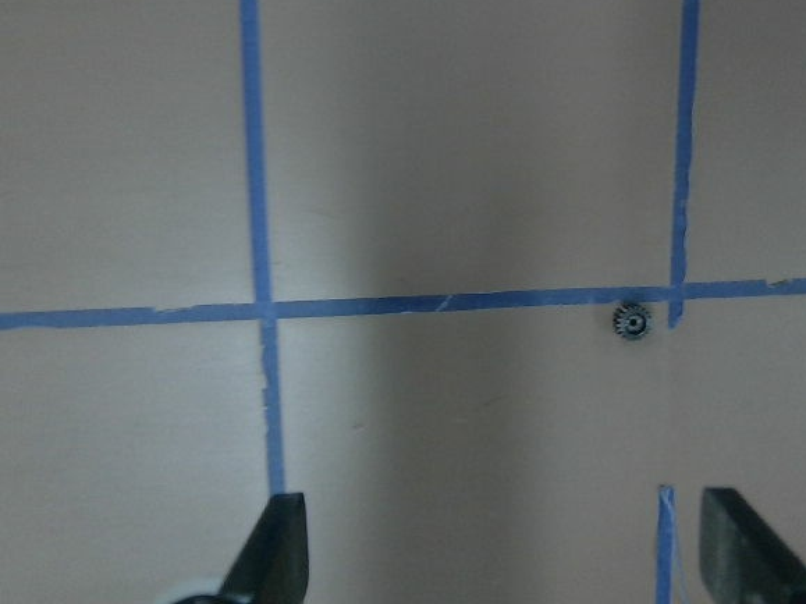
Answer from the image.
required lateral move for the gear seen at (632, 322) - Right.
